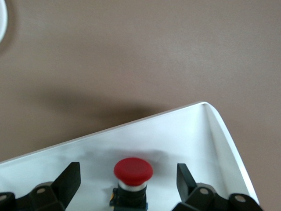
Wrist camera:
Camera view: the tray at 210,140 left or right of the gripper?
right
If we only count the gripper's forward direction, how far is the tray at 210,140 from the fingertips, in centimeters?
2.4
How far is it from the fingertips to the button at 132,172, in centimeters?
0.9
